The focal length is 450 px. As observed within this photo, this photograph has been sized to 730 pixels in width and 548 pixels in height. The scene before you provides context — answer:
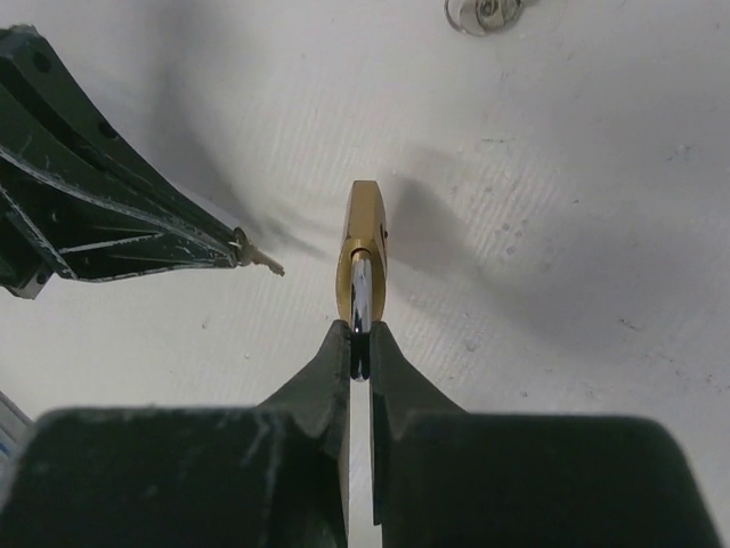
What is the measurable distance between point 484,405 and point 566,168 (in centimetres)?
11.0

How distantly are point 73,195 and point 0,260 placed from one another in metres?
0.053

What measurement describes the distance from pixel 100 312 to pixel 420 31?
28.1cm

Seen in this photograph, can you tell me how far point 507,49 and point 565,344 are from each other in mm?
123

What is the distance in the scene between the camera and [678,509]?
0.099 ft

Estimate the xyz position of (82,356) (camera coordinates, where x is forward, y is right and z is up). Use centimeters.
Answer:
(33.4, -21.6, -6.0)

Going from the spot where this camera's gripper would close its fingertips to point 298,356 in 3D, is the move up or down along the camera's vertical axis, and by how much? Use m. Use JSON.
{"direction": "down", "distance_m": 0.026}

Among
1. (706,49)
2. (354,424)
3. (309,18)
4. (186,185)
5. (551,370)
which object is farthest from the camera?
(186,185)

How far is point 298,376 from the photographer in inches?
3.78

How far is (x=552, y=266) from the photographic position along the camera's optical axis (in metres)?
0.183

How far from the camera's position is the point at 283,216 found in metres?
0.237

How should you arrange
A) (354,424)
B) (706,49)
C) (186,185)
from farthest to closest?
1. (186,185)
2. (354,424)
3. (706,49)

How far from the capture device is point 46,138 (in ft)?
0.569

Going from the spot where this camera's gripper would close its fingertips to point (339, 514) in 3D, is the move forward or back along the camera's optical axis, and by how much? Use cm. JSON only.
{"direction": "back", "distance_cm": 8.0}

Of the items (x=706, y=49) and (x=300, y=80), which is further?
(x=300, y=80)

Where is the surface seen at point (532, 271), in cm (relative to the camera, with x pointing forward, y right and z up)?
(18.7, 7.0, 0.3)

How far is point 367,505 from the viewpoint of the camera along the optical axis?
0.793 feet

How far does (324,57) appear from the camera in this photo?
8.39 inches

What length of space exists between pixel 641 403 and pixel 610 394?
11mm

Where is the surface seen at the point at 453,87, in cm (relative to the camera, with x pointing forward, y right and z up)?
(18.9, 3.7, 8.1)

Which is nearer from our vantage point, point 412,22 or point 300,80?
point 412,22

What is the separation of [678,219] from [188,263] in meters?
0.215

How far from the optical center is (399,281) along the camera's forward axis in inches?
8.41

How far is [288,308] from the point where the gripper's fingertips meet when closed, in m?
0.104

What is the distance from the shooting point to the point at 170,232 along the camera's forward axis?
0.210m

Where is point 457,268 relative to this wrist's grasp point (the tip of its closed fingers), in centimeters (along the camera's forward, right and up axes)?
(5.1, 4.3, 2.1)

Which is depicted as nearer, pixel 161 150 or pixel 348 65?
pixel 348 65
